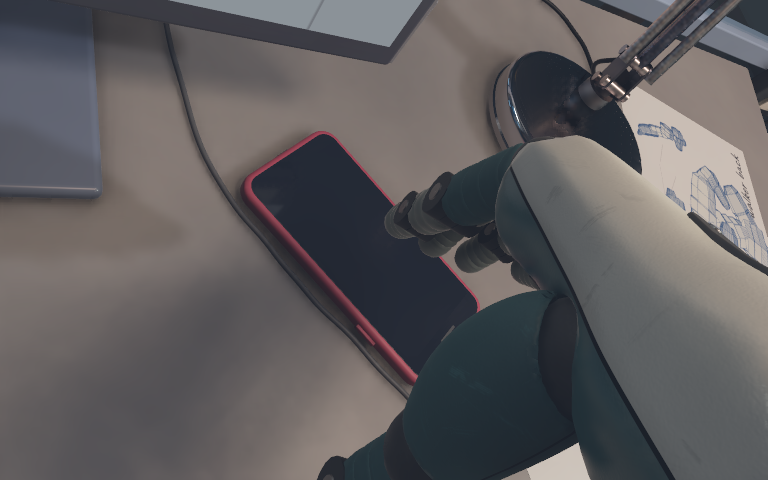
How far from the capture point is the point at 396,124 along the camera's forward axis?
0.373 meters

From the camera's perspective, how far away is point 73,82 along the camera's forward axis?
0.856 feet

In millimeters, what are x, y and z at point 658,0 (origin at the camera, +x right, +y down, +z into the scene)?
(352, -308, 711)

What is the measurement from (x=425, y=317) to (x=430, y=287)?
1.9 centimetres

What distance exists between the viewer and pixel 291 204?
29.4cm

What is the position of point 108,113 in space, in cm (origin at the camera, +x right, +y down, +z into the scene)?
(-13.6, -6.2, 27.3)

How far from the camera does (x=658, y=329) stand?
0.255 ft

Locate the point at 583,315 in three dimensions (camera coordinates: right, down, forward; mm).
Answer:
(33, 12, 90)

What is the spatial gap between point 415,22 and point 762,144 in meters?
0.625

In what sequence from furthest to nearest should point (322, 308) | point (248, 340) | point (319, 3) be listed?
point (322, 308), point (248, 340), point (319, 3)

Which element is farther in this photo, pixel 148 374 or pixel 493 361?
pixel 148 374

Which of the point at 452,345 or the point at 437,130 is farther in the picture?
the point at 437,130

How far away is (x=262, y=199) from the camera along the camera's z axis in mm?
286

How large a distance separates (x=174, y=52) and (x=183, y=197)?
0.087 m

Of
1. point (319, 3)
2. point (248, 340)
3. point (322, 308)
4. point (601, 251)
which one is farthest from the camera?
point (322, 308)

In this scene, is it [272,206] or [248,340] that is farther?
[272,206]

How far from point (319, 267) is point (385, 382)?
0.070m

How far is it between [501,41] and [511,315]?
0.429 m

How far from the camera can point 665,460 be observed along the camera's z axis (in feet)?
0.227

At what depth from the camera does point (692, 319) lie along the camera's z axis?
7.5 centimetres

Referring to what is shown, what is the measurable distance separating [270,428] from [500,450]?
0.174 meters

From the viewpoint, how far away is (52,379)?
21.8 centimetres

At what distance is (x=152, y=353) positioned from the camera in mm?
240
